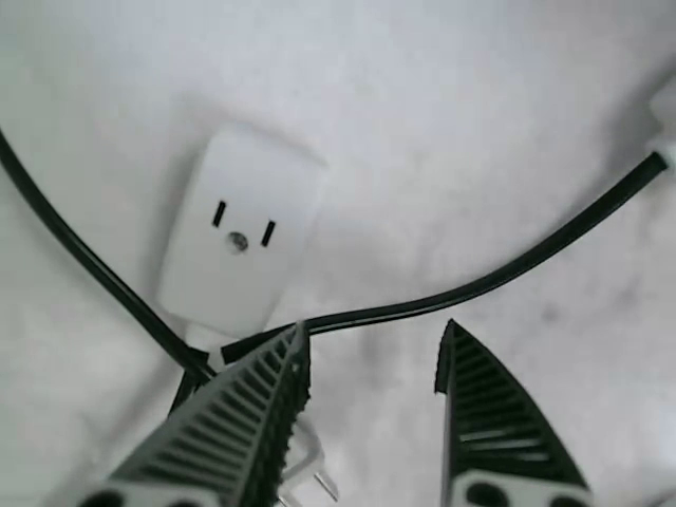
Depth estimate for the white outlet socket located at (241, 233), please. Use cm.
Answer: 11 centimeters
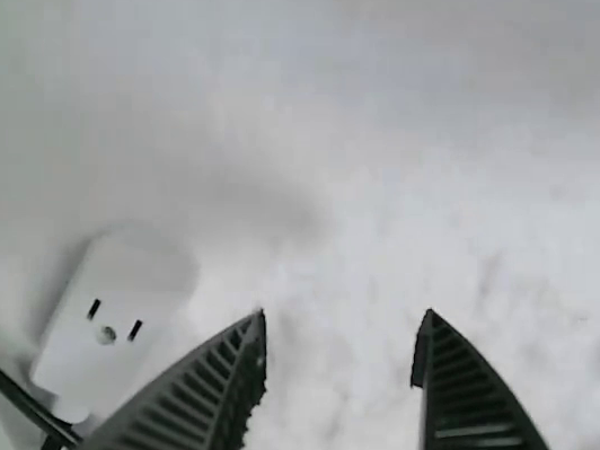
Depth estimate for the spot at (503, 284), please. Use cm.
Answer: 15 centimeters
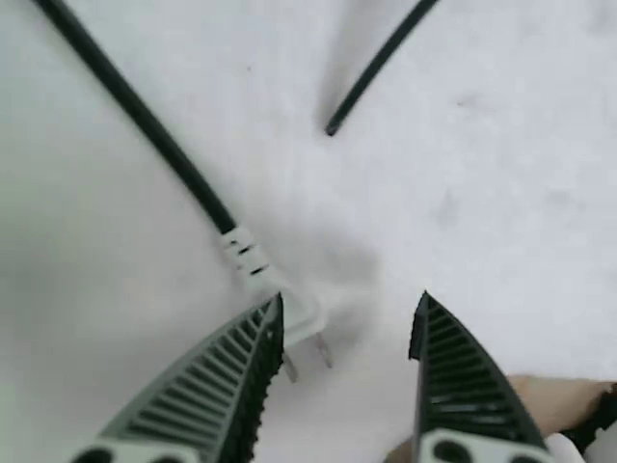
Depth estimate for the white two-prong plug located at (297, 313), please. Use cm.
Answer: 15 centimeters
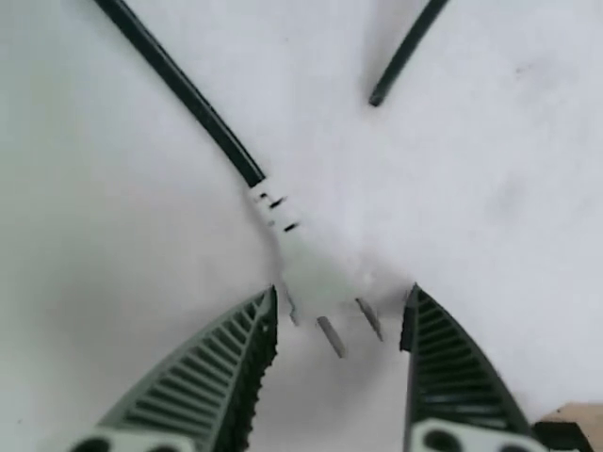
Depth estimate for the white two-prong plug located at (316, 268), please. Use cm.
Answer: 13 centimeters
